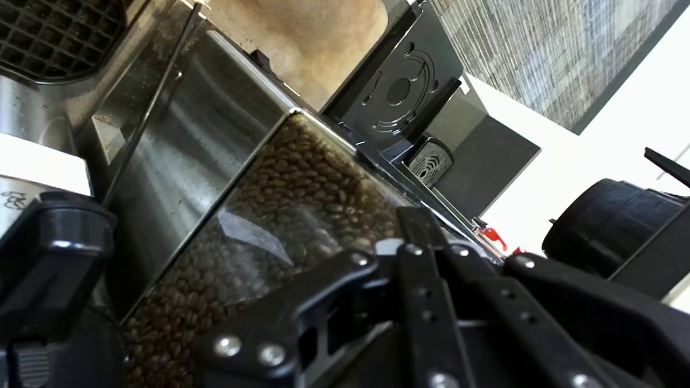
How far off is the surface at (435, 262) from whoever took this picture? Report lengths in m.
0.122 m.
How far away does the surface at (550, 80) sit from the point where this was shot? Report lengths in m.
2.805 m.
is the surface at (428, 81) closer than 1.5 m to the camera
Yes.
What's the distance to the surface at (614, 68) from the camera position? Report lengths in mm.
3294 mm.
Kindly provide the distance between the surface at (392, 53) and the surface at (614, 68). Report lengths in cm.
353.5 cm.
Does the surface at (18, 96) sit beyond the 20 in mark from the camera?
No.
